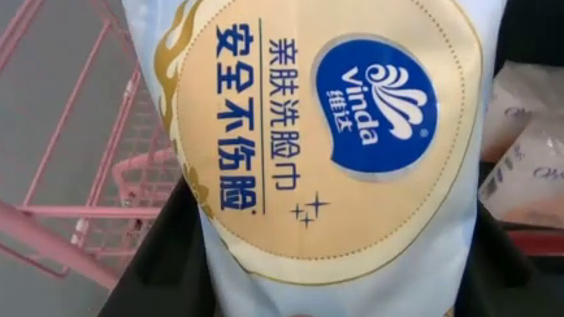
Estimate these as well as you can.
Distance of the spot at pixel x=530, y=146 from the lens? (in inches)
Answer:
About 21.3 in.
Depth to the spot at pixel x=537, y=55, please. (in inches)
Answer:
Maybe 28.4 in.
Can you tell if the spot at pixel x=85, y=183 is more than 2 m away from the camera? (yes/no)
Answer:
no
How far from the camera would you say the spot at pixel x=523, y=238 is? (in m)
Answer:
It's roughly 0.628 m from the lens.
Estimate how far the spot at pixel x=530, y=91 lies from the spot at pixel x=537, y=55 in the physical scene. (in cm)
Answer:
approx 18.3 cm
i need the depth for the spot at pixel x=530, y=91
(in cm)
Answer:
The depth is 58.4 cm.
